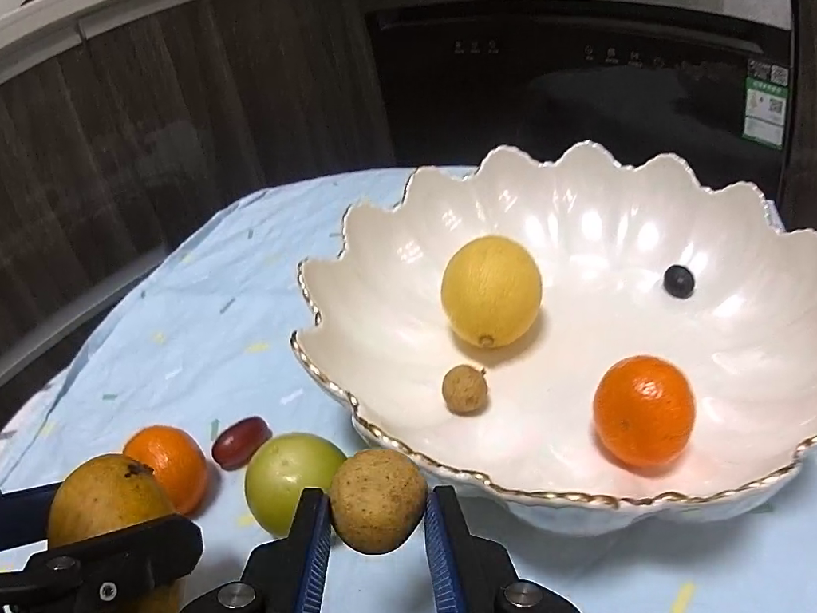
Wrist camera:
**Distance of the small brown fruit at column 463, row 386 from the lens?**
22.2 centimetres

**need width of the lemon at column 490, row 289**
5.1 centimetres

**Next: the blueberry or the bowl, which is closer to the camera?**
the bowl

